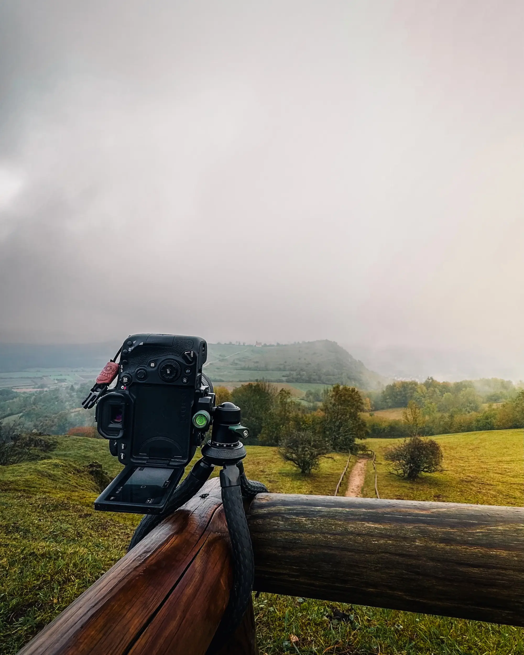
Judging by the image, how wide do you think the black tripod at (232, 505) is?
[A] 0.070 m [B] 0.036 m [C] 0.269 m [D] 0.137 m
D
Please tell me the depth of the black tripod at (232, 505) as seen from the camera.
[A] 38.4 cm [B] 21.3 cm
A
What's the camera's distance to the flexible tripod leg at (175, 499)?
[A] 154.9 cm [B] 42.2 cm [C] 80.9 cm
B
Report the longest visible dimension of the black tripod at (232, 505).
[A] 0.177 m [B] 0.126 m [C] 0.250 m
C
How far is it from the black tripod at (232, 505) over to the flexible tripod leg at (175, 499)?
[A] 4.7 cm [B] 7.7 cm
B
